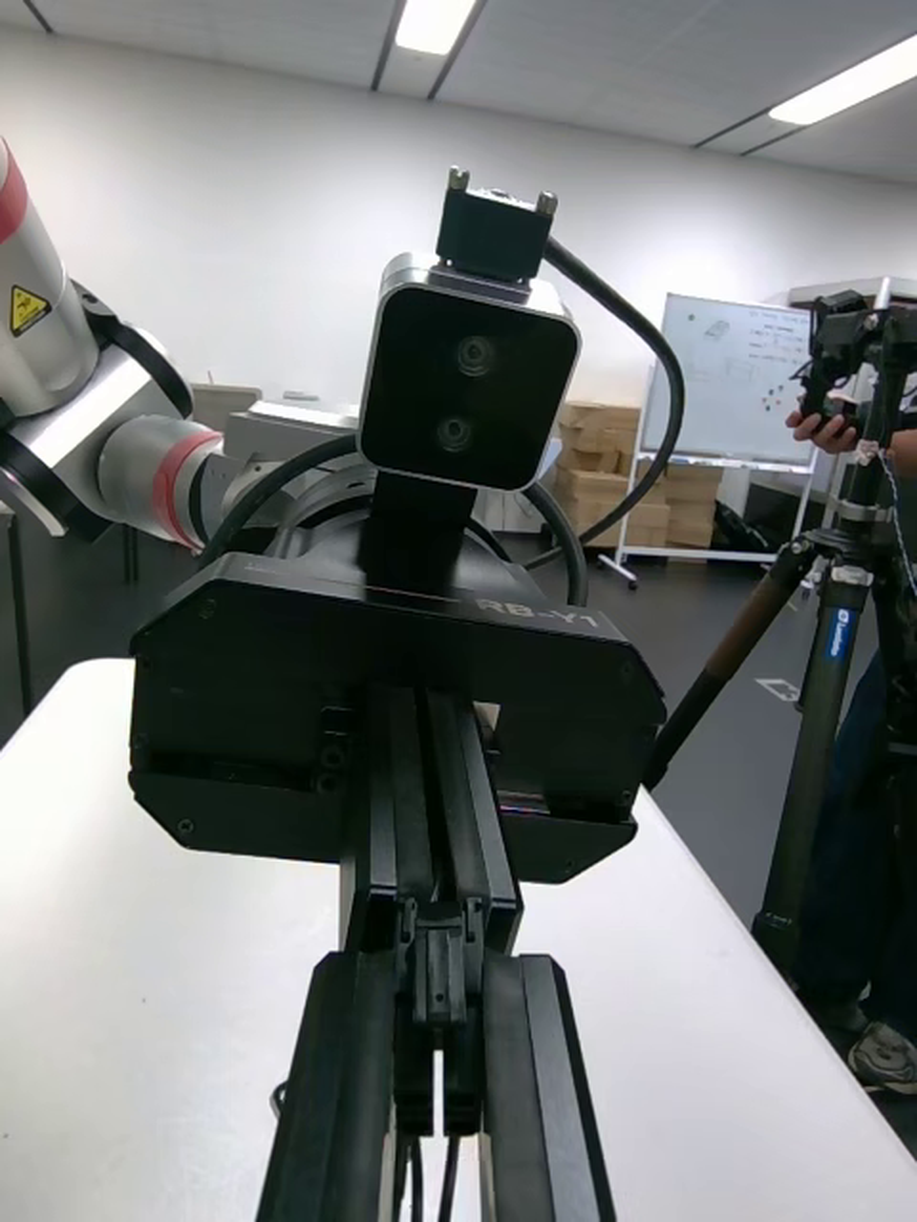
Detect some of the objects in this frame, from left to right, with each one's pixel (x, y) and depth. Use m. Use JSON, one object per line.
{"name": "brown cardboard box", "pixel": [570, 459], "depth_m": 5.026}
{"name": "brown cardboard box", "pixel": [574, 413], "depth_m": 4.911}
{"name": "brown cardboard box", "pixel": [583, 438], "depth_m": 4.952}
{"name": "brown cardboard box", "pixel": [679, 531], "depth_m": 4.989}
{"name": "brown cardboard box", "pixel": [690, 512], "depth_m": 4.951}
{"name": "white whiteboard", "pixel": [738, 361], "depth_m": 4.540}
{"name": "black camera tripod", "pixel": [864, 556], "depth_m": 0.892}

